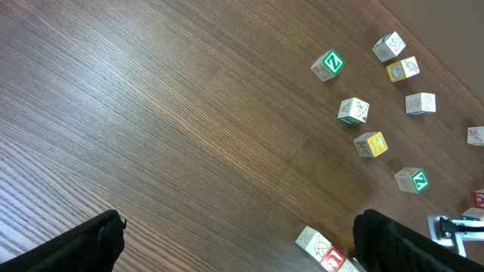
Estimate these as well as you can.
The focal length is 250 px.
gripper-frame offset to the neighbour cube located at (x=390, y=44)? 0.235m right, 0.034m up and 0.340m forward, relative to the hand.
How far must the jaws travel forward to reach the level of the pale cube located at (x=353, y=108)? 0.269m.
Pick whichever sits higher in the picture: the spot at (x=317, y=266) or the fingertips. In the picture, the fingertips appear higher than the spot at (x=317, y=266).
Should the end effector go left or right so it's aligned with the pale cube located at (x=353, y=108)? Confirmed: right.
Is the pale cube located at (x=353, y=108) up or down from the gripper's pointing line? In the tool frame, the vertical direction toward the pale cube located at (x=353, y=108) is down.
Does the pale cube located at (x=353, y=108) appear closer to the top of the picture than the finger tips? Yes.
